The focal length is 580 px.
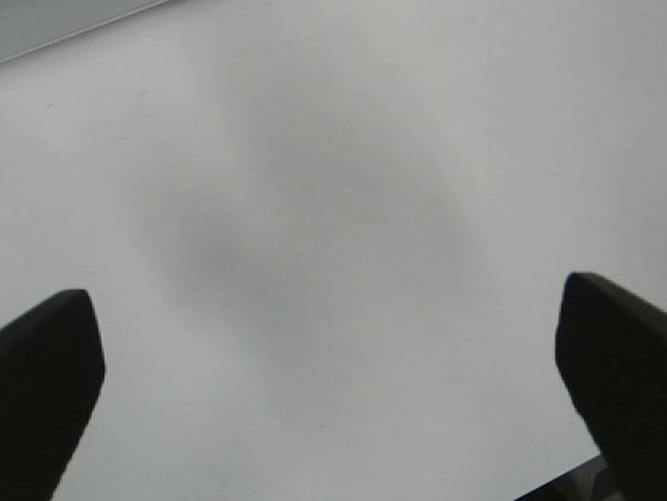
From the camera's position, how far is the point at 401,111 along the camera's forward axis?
1.054ft

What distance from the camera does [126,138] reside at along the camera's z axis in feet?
0.99

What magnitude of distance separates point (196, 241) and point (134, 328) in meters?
0.05

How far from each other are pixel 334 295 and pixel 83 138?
0.15m

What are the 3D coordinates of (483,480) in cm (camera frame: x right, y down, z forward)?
(8.1, 12.4, 32.7)

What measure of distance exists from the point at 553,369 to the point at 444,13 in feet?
0.68

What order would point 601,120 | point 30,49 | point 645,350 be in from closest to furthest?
point 645,350
point 30,49
point 601,120

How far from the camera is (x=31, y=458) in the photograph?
0.10 meters

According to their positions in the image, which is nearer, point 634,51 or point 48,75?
point 48,75

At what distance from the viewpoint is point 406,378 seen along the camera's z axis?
32.2 centimetres

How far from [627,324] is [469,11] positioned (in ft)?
0.89

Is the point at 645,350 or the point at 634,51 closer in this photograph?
the point at 645,350

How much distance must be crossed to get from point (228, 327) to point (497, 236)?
155 millimetres

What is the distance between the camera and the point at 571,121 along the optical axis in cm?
33.4

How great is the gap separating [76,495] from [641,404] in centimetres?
28.6

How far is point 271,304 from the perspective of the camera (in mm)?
312

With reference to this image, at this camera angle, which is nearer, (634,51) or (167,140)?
(167,140)

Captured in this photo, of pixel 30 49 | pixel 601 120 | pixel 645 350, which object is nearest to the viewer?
pixel 645 350

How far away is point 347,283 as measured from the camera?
1.041 ft

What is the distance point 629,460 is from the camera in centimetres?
10.3

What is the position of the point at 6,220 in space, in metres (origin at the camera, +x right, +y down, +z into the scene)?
(-0.164, -0.015, 0.296)

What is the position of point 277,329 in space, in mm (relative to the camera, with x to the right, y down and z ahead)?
(-30, 42, 313)

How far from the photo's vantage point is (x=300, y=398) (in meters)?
0.32
